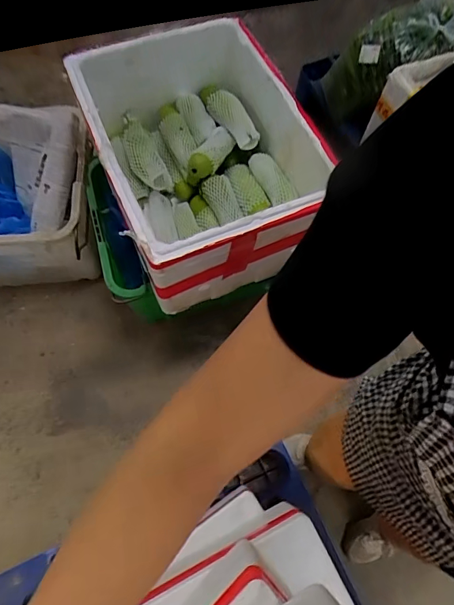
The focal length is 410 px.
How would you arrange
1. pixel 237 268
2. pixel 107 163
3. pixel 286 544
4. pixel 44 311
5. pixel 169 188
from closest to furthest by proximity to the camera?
1. pixel 286 544
2. pixel 107 163
3. pixel 237 268
4. pixel 169 188
5. pixel 44 311

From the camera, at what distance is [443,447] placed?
255 millimetres

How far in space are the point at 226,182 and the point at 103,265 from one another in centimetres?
39.3

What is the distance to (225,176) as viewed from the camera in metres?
1.033

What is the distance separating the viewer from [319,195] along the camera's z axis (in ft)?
2.763

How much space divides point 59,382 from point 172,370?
362 mm

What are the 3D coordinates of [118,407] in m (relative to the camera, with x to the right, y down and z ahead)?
(-0.349, 0.336, 1.310)

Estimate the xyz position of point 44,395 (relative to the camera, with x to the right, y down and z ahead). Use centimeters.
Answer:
(-58.9, 30.0, 131.4)

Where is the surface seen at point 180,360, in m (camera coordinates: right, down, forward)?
(-0.157, 0.198, 1.384)

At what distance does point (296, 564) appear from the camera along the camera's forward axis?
0.624 metres

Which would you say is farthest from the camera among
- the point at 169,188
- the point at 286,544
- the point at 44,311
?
the point at 44,311

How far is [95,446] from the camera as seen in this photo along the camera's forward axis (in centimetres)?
127.3

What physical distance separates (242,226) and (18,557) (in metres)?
1.199

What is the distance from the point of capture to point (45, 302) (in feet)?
4.762

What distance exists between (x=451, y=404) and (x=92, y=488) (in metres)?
1.251

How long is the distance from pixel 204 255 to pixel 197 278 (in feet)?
0.300

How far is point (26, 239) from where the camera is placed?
1.126 m

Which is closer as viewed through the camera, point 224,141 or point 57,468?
point 224,141

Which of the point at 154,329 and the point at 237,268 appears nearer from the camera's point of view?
the point at 237,268

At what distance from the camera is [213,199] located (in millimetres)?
1043

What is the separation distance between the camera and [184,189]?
1.116 metres

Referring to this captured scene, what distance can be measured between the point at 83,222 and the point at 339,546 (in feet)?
3.999
